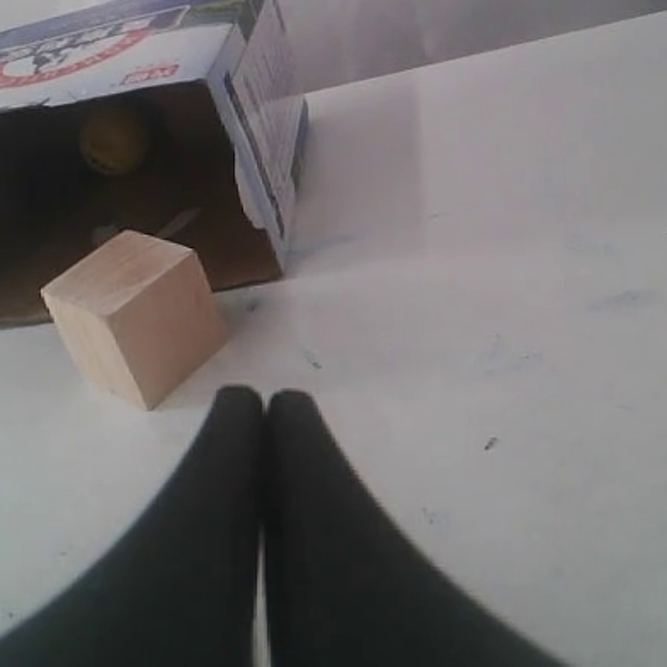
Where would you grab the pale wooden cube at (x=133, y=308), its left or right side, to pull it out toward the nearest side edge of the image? left
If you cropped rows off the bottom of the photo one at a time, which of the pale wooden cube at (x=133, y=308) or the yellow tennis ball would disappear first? the pale wooden cube
